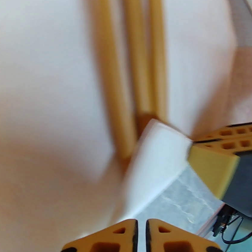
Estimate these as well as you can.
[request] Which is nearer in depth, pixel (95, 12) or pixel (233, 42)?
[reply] pixel (95, 12)
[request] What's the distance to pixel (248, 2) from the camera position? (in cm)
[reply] 16.1
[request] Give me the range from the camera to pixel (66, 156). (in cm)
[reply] 7.6
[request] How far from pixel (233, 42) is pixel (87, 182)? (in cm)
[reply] 16.9
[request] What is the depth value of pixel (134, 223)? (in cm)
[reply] 8.1
